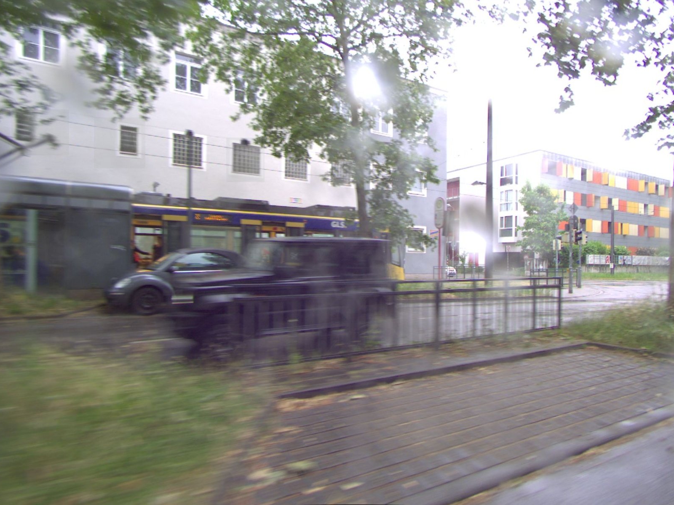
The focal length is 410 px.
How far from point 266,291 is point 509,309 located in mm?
3751

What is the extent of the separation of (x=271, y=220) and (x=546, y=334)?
36.3ft

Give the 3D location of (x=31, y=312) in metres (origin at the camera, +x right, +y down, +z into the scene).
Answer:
(-6.22, 1.18, 8.76)

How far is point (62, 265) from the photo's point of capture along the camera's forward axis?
34.4ft

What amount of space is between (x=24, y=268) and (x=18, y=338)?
3.73m

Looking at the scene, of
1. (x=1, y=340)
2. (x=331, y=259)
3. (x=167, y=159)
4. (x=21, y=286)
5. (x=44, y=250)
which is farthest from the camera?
(x=167, y=159)

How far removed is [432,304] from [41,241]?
11468mm

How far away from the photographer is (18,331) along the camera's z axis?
8.80m

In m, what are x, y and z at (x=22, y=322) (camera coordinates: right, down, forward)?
(-6.23, 1.34, 8.51)

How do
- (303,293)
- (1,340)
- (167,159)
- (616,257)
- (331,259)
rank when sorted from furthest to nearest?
(616,257), (167,159), (1,340), (331,259), (303,293)

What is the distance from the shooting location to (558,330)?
6.76 metres

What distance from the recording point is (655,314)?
6.92m

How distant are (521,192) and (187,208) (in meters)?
40.6

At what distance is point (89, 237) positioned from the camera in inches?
424

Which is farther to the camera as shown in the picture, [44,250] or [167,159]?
[167,159]

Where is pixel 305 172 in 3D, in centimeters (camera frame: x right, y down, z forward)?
(-183, -456, 2466)

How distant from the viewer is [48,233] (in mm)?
10257

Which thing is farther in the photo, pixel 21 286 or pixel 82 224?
pixel 82 224

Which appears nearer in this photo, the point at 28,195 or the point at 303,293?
the point at 303,293

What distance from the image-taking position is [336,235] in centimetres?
1659

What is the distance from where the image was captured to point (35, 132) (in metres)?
18.7

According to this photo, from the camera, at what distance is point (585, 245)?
39426 mm

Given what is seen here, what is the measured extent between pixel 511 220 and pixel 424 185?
19914mm
